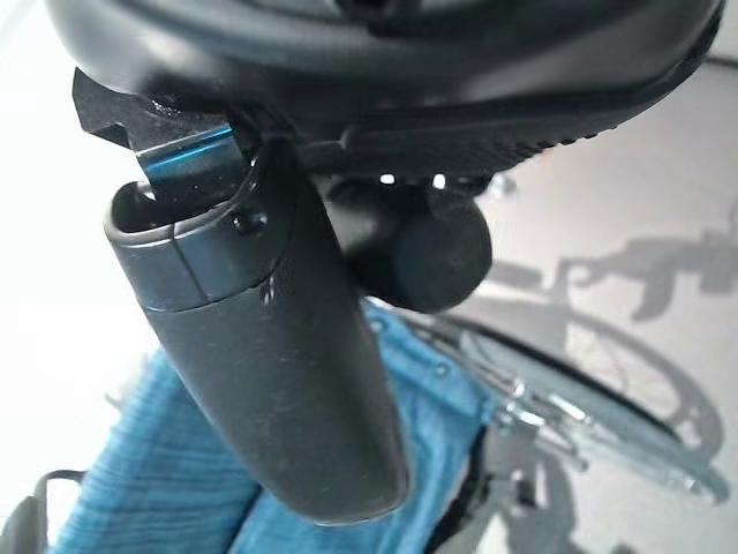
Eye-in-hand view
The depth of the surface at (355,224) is 8.5 centimeters.
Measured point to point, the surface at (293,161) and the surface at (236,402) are 4.9 centimeters apart.
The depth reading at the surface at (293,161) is 6.1 centimeters.
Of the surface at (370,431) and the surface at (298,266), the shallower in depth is the surface at (298,266).
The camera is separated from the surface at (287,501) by 8.5 centimeters.
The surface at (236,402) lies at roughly 7.1 centimeters from the camera.
